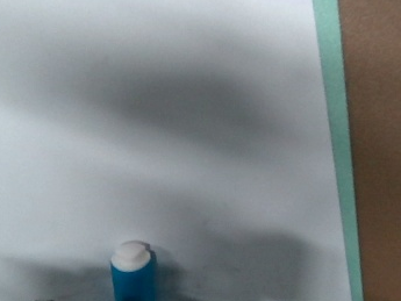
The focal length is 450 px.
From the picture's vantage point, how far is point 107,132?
0.168m

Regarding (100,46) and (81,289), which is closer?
(100,46)

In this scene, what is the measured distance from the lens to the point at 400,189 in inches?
6.82

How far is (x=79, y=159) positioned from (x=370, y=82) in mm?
111

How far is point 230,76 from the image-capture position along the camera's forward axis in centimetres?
16.2

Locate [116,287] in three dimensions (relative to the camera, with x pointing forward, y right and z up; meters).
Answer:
(0.173, -0.032, -0.053)

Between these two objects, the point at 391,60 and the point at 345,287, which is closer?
the point at 391,60

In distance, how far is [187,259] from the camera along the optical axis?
181 mm

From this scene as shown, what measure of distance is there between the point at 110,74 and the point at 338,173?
93mm

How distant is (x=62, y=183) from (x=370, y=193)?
4.70 inches

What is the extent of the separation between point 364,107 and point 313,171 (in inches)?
1.18

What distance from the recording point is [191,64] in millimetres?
161

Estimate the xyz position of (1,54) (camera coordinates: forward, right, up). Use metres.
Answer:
(0.161, -0.071, 0.035)

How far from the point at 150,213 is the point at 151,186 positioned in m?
0.011

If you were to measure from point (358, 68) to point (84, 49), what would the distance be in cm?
9.8

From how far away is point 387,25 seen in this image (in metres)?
0.158

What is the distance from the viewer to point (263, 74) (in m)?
0.162

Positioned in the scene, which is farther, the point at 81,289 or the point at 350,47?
the point at 81,289

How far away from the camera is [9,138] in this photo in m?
0.169

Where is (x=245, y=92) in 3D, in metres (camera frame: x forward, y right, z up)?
(0.163, 0.016, 0.021)

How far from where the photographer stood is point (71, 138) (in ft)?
0.554
